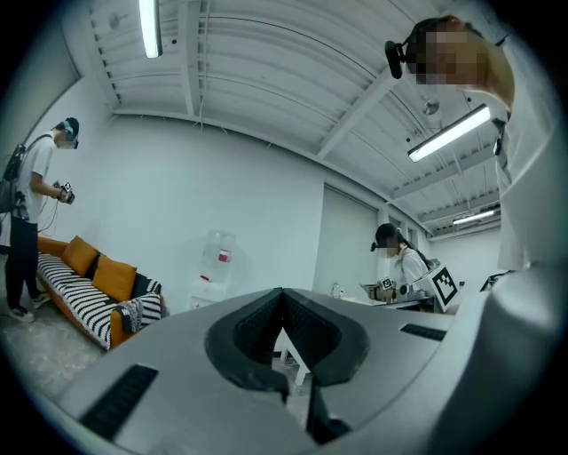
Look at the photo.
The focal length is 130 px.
**Question:** hey which is further back, pixel column 348, row 222 or pixel column 205, row 114
**Answer:** Pixel column 348, row 222

**Question:** Could you tell me how far apart pixel column 205, row 114 and pixel column 348, row 222 really are, in meters?
**Answer:** About 2.89 m

**Question:** Say which is nearer to the lens: pixel column 386, row 121 or pixel column 349, row 188.
**Answer:** Pixel column 386, row 121

**Question:** depth from camera for pixel column 269, row 185
I need it in meters.
**Answer:** About 1.70 m

